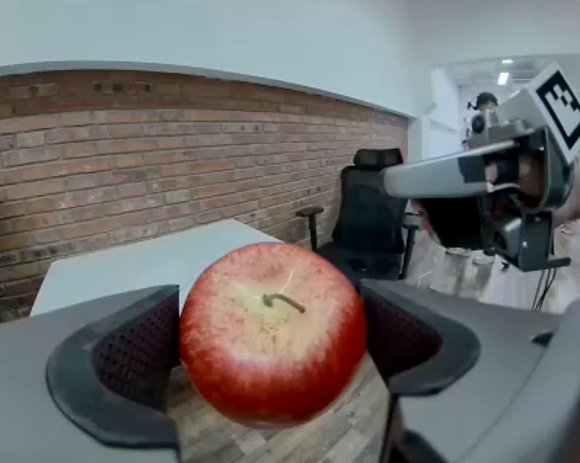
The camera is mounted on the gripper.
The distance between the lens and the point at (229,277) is 0.1 metres.
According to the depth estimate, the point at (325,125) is 1.4 metres from the camera.
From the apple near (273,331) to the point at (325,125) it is 1.5 metres.
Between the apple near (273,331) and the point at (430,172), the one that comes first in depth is the apple near (273,331).
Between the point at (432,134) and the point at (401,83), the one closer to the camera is the point at (401,83).
